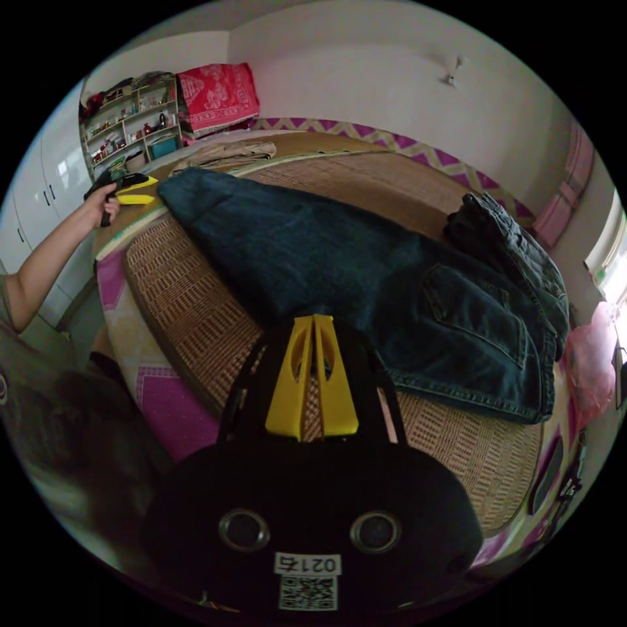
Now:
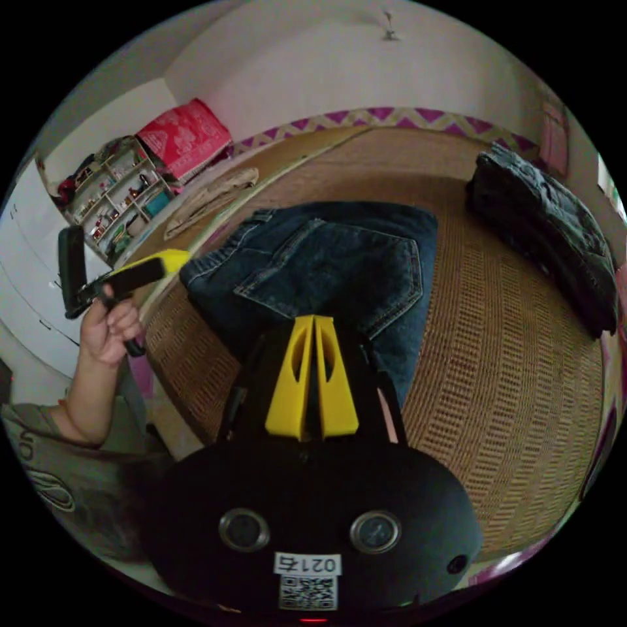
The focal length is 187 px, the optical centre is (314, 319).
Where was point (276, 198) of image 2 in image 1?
[287, 175]
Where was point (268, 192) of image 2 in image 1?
[281, 168]
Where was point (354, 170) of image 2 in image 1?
[362, 178]
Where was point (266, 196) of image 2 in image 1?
[279, 171]
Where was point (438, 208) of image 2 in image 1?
[421, 227]
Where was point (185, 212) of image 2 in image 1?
[197, 159]
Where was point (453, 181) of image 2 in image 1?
[440, 213]
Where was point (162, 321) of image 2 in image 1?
[157, 244]
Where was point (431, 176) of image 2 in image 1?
[422, 204]
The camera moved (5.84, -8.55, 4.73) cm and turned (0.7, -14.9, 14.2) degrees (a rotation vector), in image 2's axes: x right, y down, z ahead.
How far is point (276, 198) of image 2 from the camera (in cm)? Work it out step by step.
Same point in image 1: (287, 175)
Lens distortion: too large to triangulate
Estimated depth ≈ 48.3 cm
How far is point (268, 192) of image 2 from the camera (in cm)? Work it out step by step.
Same point in image 1: (281, 168)
Lens distortion: too large to triangulate
Estimated depth ≈ 53.4 cm
